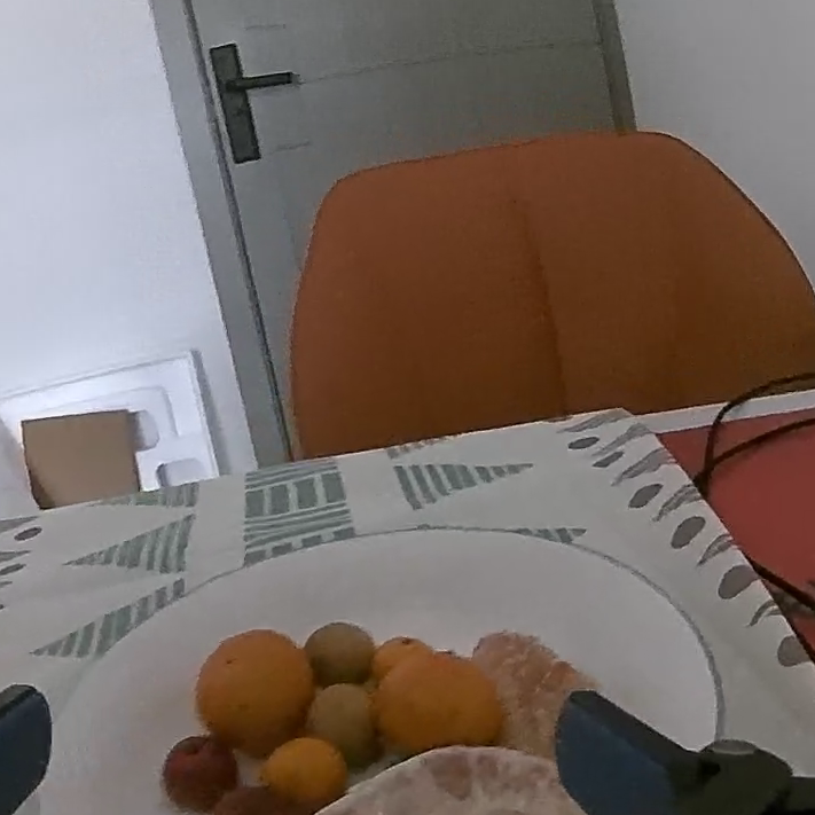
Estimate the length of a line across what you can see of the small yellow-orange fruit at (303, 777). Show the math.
True size ≈ 2.2 cm
Edges: (286, 800), (330, 743)
Apparent size = sqrt((330 - 286)^2 + (800 - 743)^2) = 72 px
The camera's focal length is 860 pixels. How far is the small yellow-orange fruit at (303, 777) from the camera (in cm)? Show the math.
Distance = focal length * true size / apparent size = 860 * 2.2 / 72 = 26.3 cm
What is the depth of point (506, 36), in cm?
144.9
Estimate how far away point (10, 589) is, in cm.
44.1
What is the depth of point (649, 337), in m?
0.714
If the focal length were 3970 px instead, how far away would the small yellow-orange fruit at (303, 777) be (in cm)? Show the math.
Distance = focal length * true size / apparent size = 3970 * 2.2 / 72 = 121.3 cm
